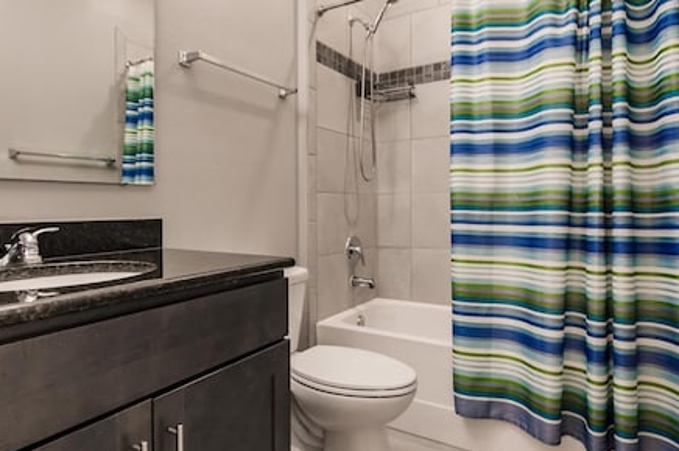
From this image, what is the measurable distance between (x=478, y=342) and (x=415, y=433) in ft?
1.79

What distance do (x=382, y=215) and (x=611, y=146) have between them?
4.29 feet

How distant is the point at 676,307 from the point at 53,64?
204 centimetres

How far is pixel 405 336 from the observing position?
2159 mm

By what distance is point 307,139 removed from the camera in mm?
2100

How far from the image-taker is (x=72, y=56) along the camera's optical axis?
1.11 m

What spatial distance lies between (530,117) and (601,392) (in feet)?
3.36

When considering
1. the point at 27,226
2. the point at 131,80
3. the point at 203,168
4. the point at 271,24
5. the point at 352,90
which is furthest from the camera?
the point at 352,90

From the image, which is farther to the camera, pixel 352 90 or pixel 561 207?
pixel 352 90

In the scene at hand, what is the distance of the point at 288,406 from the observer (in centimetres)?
111

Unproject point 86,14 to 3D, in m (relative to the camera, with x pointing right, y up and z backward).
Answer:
(-0.69, 0.58, -1.14)

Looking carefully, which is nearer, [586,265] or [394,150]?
[586,265]

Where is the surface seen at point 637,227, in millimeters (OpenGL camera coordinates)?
(1026, -1, -1696)

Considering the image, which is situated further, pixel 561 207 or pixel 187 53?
pixel 561 207

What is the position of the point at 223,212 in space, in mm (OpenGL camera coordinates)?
(-437, 51, -1650)

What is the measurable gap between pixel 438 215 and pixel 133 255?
1.83 m

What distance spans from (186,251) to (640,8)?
179 centimetres

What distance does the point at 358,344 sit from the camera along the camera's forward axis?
7.18 feet

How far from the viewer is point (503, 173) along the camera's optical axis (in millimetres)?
1895

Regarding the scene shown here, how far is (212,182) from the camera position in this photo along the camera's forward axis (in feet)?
5.23

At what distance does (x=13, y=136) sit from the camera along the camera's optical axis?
1000 millimetres

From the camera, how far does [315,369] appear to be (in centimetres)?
165

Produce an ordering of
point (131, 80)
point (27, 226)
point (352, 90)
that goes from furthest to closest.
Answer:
point (352, 90) → point (131, 80) → point (27, 226)
